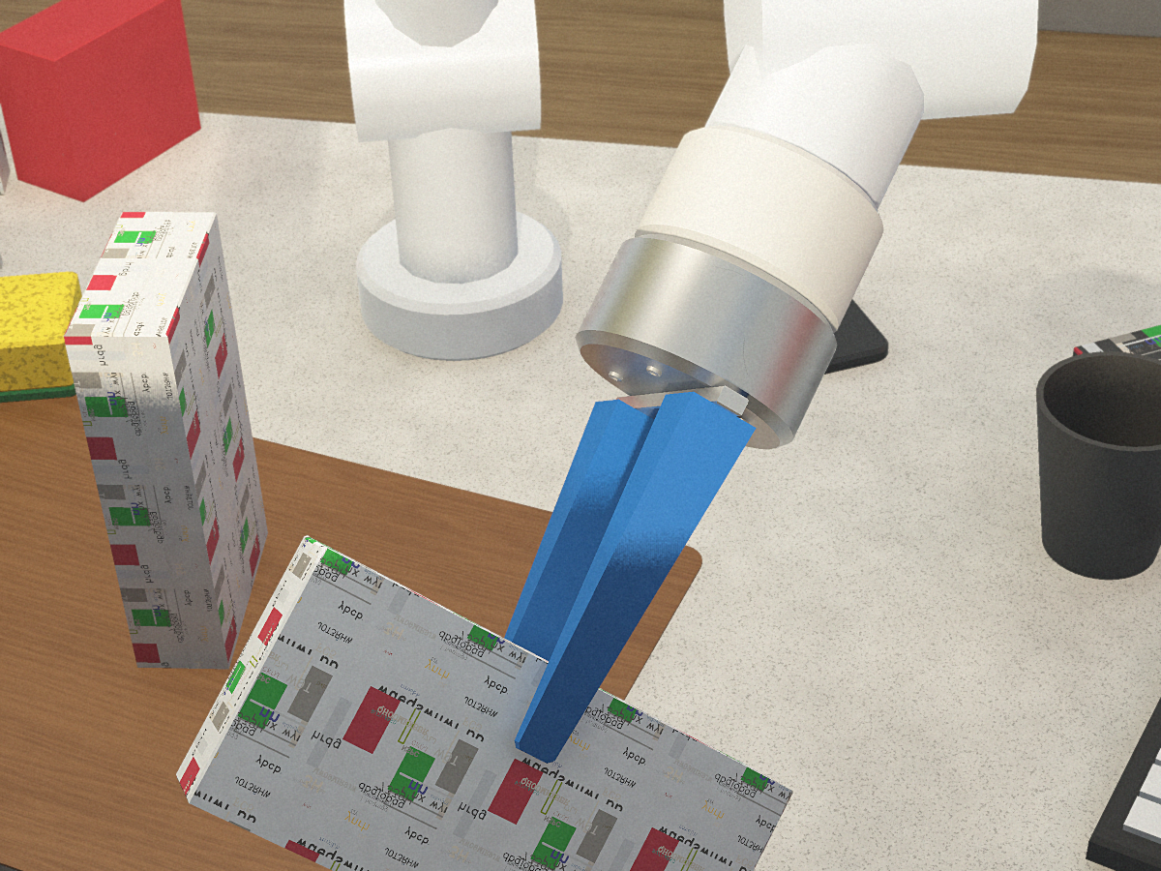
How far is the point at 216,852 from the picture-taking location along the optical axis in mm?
763

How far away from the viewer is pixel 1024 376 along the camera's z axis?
39.29 inches

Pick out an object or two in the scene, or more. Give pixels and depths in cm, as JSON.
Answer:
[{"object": "cup", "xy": [1096, 478], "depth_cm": 83.4}]

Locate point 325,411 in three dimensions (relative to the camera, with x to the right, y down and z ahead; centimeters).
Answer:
(-12.7, -1.2, 99.2)

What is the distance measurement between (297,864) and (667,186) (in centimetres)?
30.1

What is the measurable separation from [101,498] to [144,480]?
21 mm

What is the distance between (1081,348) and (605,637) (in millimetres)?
425

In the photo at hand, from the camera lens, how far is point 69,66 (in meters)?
1.12

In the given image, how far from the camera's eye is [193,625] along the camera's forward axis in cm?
82.8

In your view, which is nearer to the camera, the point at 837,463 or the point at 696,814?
the point at 696,814

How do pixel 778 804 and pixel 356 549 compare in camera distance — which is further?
pixel 356 549

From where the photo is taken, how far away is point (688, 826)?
2.043ft

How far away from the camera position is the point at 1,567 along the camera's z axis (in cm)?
90.1

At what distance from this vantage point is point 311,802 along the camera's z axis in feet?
1.93

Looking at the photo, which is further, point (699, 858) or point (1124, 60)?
point (1124, 60)

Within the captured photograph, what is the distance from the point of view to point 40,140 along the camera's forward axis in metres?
1.16

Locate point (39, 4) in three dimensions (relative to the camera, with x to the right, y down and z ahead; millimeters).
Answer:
(-985, -784, 3632)

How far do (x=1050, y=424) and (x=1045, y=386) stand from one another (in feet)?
0.09
